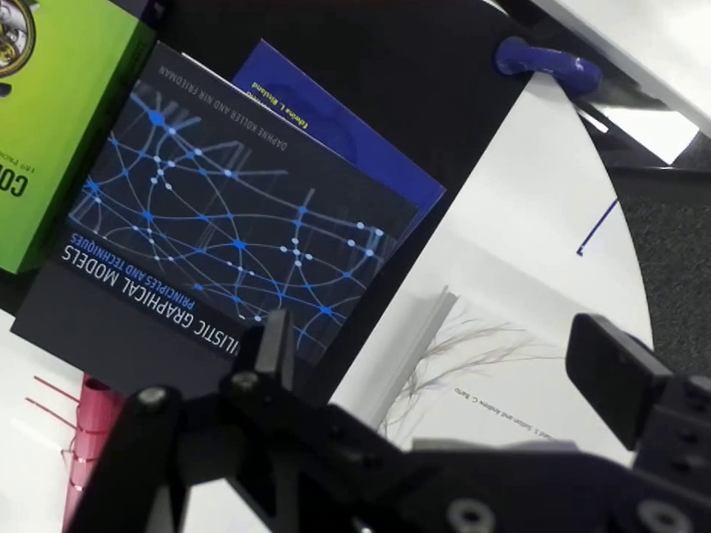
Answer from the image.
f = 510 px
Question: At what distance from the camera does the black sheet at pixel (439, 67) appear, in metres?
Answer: 0.425

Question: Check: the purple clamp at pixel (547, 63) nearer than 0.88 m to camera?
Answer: Yes.

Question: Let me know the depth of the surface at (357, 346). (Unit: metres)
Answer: 0.475

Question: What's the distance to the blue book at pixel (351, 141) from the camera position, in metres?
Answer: 0.398

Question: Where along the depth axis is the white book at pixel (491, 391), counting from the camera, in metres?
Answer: 0.451

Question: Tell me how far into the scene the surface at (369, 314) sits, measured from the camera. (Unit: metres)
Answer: 0.468

